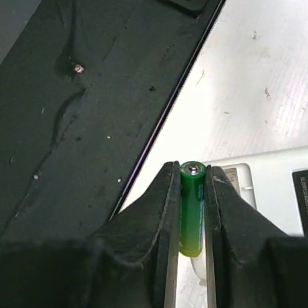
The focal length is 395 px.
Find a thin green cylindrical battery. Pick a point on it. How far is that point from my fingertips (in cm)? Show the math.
Where the fingertips would meet: at (192, 177), depth ≈ 14.9 cm
Thin green cylindrical battery: at (191, 223), depth ≈ 14.2 cm
Ahead = object depth − fingertip depth = 14.2 − 14.9 = -0.7 cm
Right of the fingertips ≈ 0.0 cm
Down from the fingertips ≈ 1.6 cm
Straight-line distance = √(ahead² + right² + down²) = √((-0.7)² + 0.0² + 1.6²) = 1.7 cm
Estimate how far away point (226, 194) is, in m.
0.112
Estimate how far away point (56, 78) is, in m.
0.310
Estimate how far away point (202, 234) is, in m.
0.146
